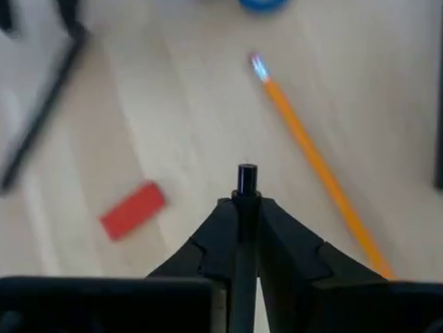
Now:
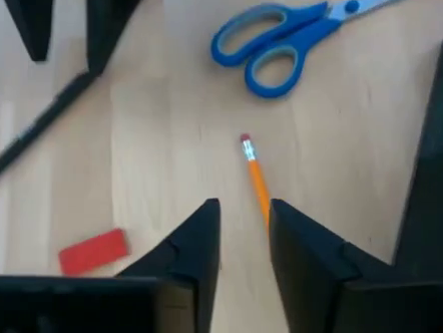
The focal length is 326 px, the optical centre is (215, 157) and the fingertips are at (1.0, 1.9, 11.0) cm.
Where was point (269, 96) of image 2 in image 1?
[268, 6]
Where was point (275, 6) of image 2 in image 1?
out of view
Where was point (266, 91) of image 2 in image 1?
[263, 1]
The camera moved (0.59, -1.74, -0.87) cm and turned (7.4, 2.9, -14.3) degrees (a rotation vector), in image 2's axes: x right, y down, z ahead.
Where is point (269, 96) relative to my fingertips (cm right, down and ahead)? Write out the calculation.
Same point in image 1: (268, 6)
Lens distortion: small
With the camera's turn undone = (268, 6) rotated by (-7.4, -2.9, 14.3) degrees = (278, 70)
Disparity in y = 70 - 96 = -26 px
Pixels from centre = 70 - 157 = -87 px
Depth = (focal length · move down - pixels from centre · move ahead) / disparity = (326 · (-1.74) - (-87) · (-0.87)) / (-26) = (-567.24 - 75.69) / (-26) = -642.93 / (-26) = 24.7 cm
Right of the camera = (x - centre x) · depth / focal length = (269 - 215) · 24.7 / 326 = 4.1 cm
Down from the camera = (y - centre y) · depth / focal length = (96 - 157) · 24.7 / 326 = -4.6 cm
From the fingertips = (right, down, depth) - fingertips = (4.1, -4.6, 24.7) - (1.0, 1.9, 11.0) = (3.1, -6.5, 13.7) cm
Between the fingers? no
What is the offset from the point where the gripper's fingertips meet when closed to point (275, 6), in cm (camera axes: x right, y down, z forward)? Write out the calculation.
Same point in image 1: out of view, so can't triangulate
Depth ≈ 25.7 cm
Right of the camera = (x - centre x) · depth / focal length = (275 - 215) · 25.7 / 326 = 4.7 cm
Down from the camera = (y - centre y) · depth / focal length = (6 - 157) · 25.7 / 326 = -11.9 cm
From the fingertips = (right, down, depth) - fingertips = (4.7, -11.9, 25.7) - (1.0, 1.9, 11.0) = (3.7, -13.8, 14.7) cm
Between the fingers? no
